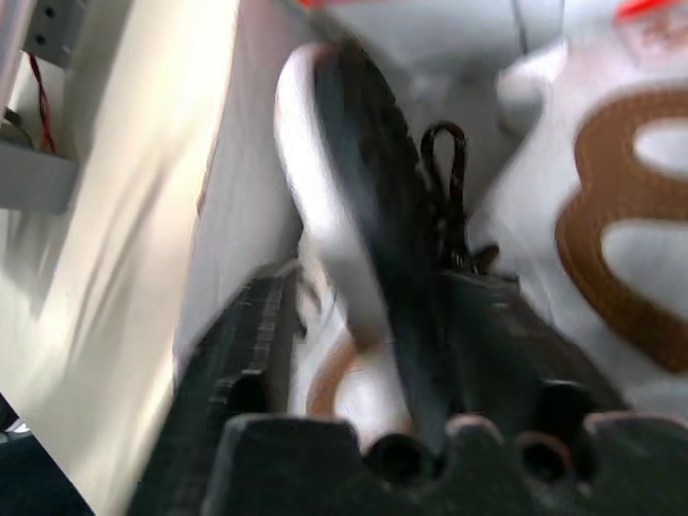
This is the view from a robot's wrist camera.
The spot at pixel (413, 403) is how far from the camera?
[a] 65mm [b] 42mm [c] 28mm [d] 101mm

[d]

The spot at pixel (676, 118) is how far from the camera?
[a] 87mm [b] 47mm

[a]

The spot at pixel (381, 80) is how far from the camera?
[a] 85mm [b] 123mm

[b]

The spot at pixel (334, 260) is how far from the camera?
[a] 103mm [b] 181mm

[a]

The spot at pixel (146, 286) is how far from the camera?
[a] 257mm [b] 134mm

[a]

